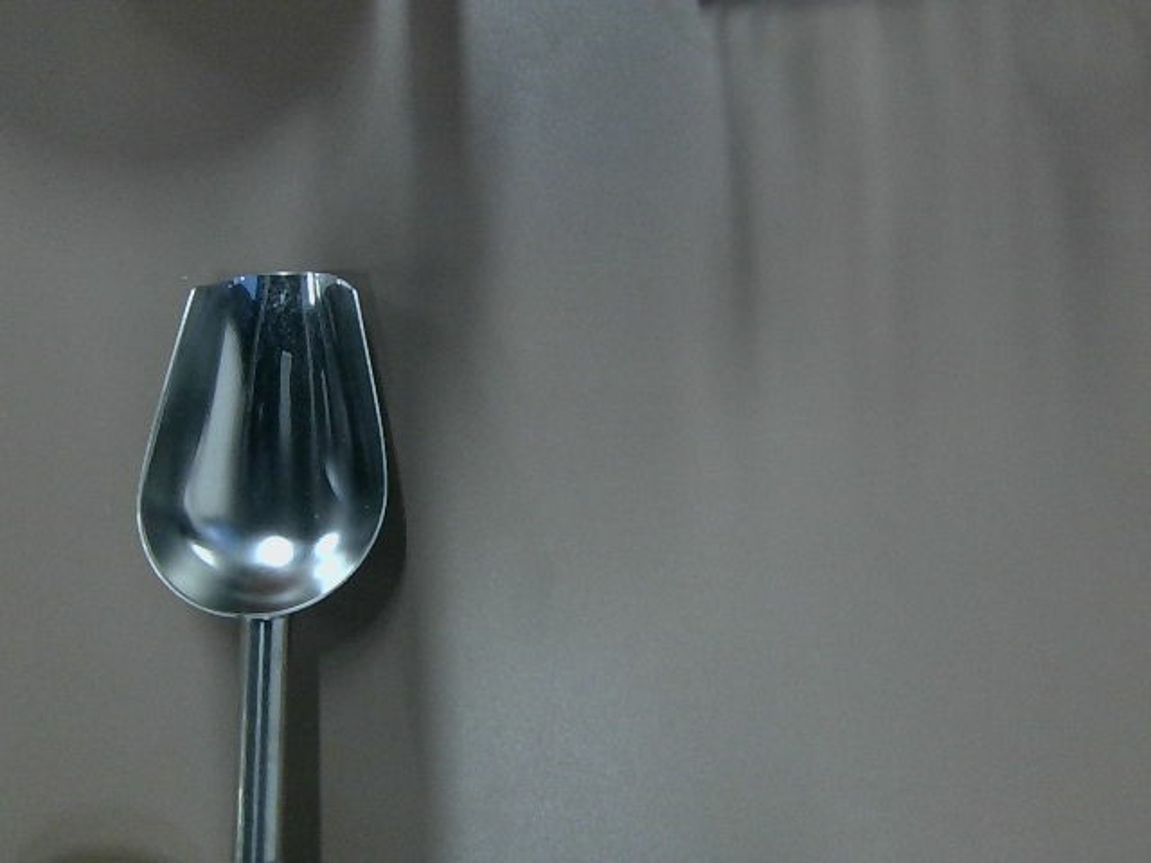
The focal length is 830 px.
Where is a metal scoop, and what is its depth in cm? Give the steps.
Location: (263, 452)
Endpoints: (155, 568), (353, 568)
Apparent span = 353 − 155 = 198 px
Actual span ≈ 7.2 cm
Distance = focal length × actual span ÷ apparent span = 830 × 7.2 ÷ 198 = 30.2 cm
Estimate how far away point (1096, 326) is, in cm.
36.7
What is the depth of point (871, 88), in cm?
36.7
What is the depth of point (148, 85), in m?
0.36
